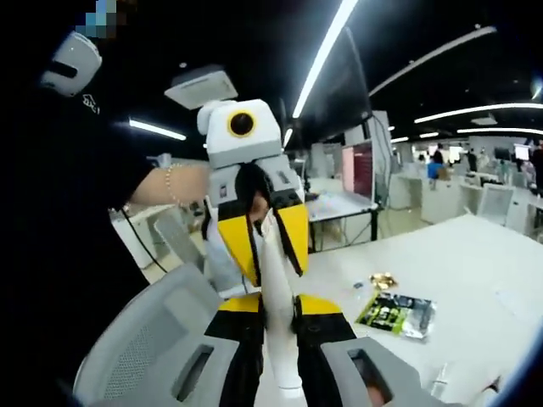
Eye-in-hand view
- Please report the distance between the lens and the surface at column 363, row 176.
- It's 64.7 cm away.
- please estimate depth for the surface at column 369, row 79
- The surface at column 369, row 79 sits about 256.8 cm away.
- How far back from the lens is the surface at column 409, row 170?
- The surface at column 409, row 170 sits about 274.4 cm away.
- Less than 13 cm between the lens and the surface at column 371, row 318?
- No.
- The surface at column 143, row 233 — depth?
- Its depth is about 223.9 cm.
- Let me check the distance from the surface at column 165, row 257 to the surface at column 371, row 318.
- The distance is about 336.8 cm.
